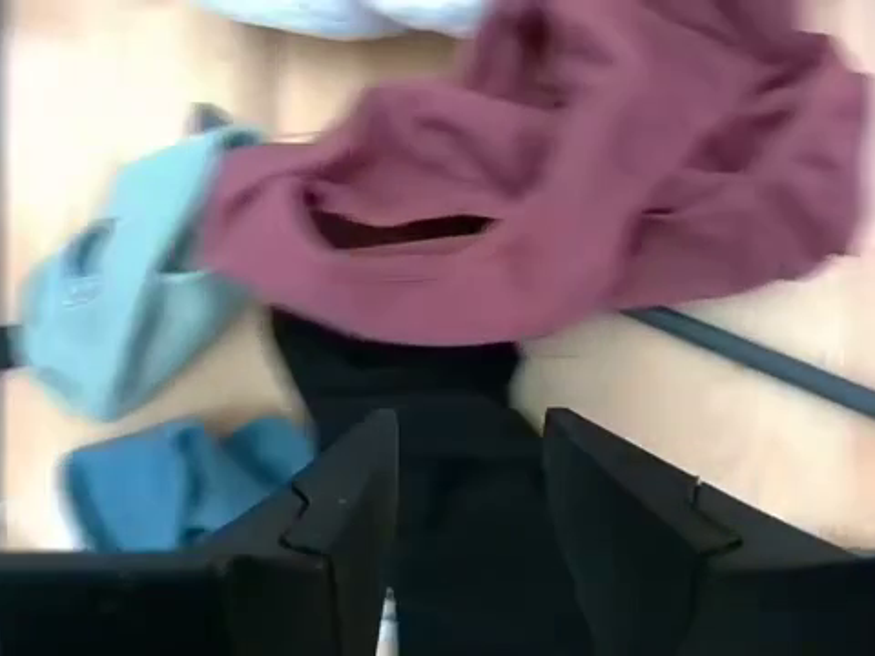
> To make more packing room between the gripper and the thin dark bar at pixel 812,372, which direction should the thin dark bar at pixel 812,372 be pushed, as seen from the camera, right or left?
right
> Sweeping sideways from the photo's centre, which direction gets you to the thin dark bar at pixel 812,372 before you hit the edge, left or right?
right
